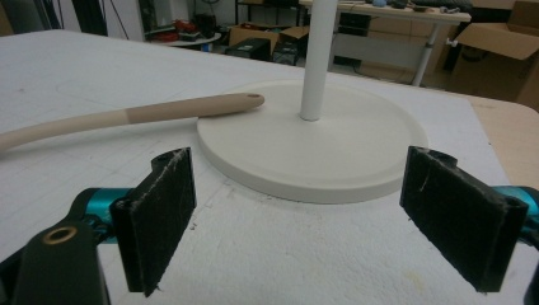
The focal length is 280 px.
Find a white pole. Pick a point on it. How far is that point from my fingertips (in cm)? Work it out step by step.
Where the fingertips would meet: at (291, 168), depth ≈ 11.2 cm
White pole: at (319, 18), depth ≈ 21.0 cm
Forward = object depth − fingertip depth = 21.0 − 11.2 = 9.8 cm
Right of the fingertips ≈ 3.0 cm
Down from the fingertips ≈ -10.9 cm
Straight-line distance = √(forward² + right² + down²) = √(9.8² + 3.0² + (-10.9)²) = 15.0 cm
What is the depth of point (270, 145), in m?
0.217
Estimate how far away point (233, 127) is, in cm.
23.9
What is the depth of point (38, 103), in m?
0.289
